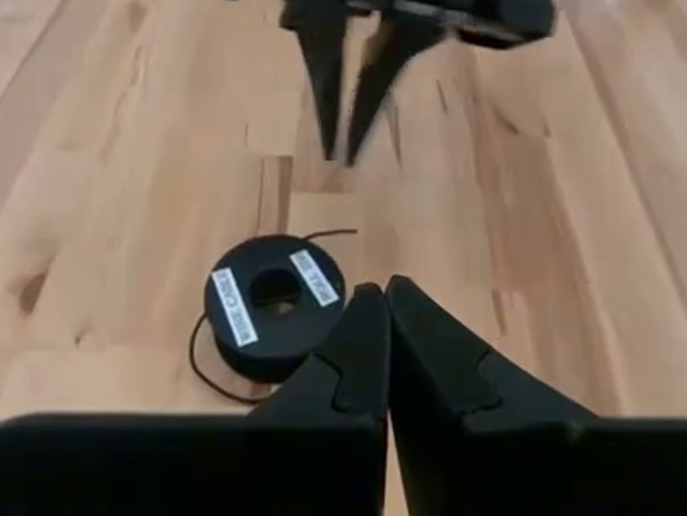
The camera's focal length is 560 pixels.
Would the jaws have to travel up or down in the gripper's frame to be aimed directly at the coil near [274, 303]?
Move down.
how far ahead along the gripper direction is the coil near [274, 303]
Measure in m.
That'd be 0.144 meters.
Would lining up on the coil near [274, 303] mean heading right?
no
